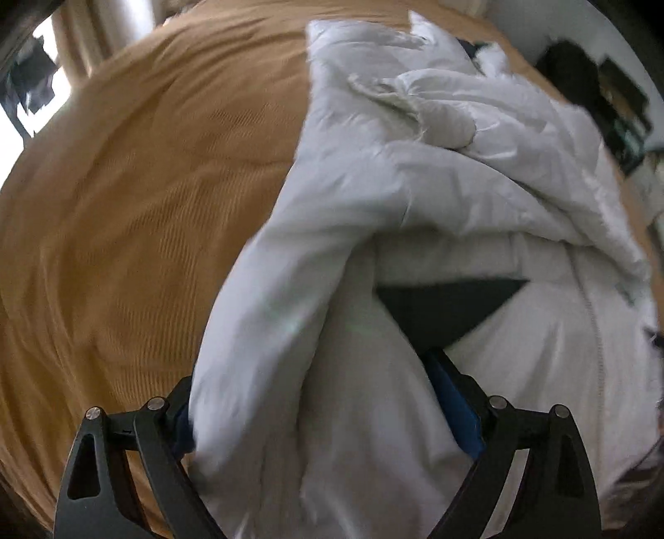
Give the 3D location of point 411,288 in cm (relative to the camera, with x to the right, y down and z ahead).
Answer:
(4.1, 0.5, 12.1)

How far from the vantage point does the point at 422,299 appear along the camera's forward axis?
120 millimetres

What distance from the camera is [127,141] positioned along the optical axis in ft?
0.550

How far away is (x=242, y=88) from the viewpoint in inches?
8.02

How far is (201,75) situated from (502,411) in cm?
39.6

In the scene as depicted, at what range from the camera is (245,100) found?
0.643 ft

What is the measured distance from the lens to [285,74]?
0.708ft

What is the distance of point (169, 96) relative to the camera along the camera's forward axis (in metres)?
0.198

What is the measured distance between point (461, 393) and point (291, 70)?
0.327m

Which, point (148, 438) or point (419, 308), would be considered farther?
point (419, 308)

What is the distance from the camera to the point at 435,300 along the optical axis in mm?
120

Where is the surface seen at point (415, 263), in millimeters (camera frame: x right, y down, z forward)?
(44, -7, 124)

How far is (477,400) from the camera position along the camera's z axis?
2.78 inches

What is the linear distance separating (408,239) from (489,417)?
0.093 m

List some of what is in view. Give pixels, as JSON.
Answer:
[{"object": "bed", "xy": [137, 199]}]

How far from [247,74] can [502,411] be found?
35.0 cm
